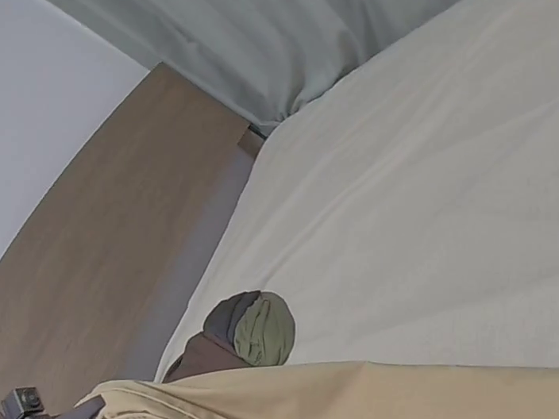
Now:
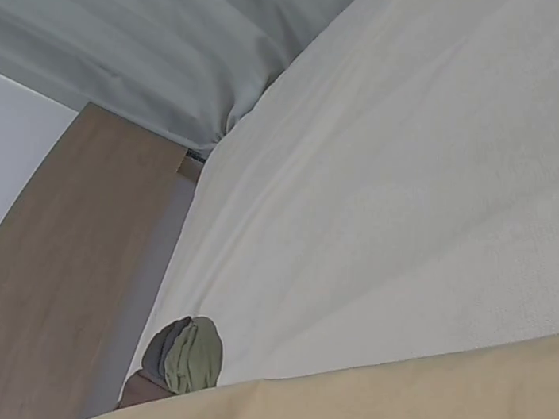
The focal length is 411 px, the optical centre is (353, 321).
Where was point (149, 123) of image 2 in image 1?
[217, 92]
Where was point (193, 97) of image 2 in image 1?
[265, 75]
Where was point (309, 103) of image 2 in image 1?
[393, 111]
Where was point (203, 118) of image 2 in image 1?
[271, 97]
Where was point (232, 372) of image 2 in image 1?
[313, 349]
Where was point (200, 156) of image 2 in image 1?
[261, 132]
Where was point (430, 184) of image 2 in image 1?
[521, 228]
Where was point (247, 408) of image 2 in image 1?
[355, 385]
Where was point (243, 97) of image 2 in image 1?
[313, 83]
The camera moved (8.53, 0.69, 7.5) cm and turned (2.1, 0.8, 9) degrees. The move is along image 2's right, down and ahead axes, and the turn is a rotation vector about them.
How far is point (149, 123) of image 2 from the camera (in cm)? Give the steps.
In image 1: (217, 92)
Lens distortion: too large to triangulate
Depth ≈ 123.1 cm
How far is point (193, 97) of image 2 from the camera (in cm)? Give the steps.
In image 1: (265, 75)
Lens distortion: too large to triangulate
Depth ≈ 117.6 cm
